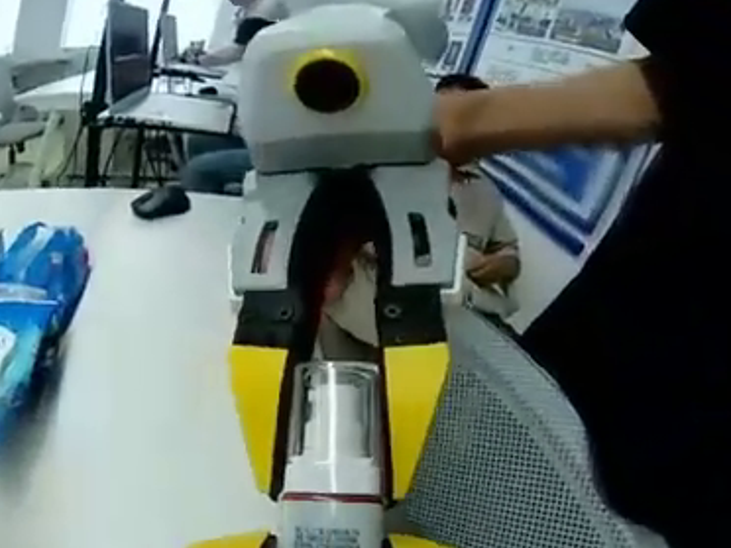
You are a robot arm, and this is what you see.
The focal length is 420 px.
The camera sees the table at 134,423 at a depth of 11 inches.
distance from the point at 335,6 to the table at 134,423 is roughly 12 inches
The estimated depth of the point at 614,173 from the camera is 60 inches.
